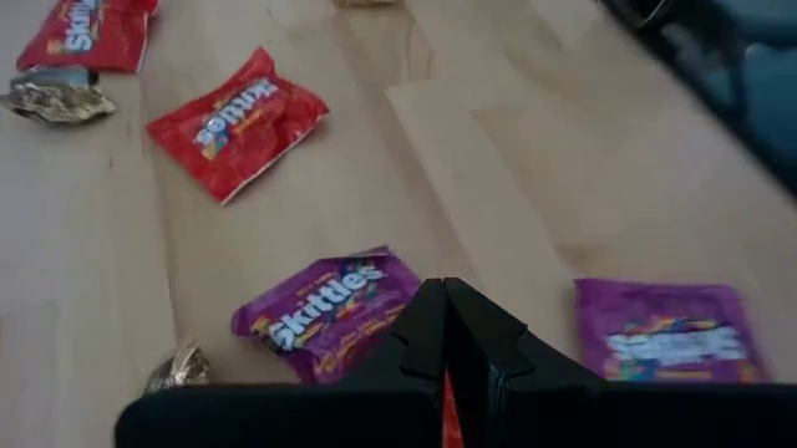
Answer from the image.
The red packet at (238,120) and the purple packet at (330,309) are 12cm apart.
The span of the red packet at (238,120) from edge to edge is 8cm.
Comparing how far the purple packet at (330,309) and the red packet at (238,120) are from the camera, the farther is the red packet.
